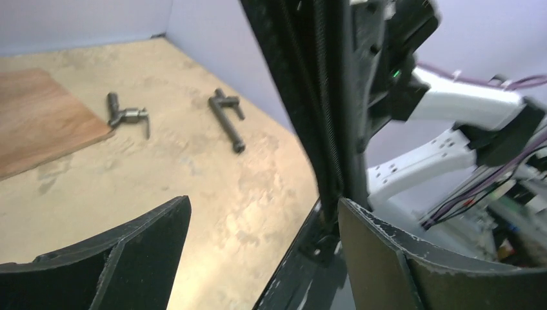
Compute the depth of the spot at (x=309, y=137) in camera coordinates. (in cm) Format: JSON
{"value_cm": 14.5}

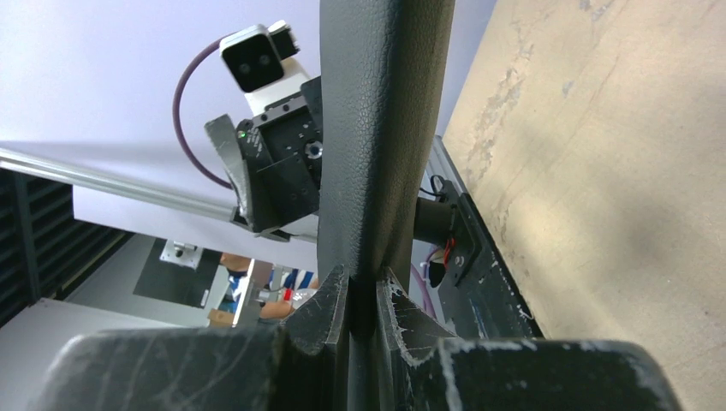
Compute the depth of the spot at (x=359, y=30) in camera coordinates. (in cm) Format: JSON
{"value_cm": 10.3}

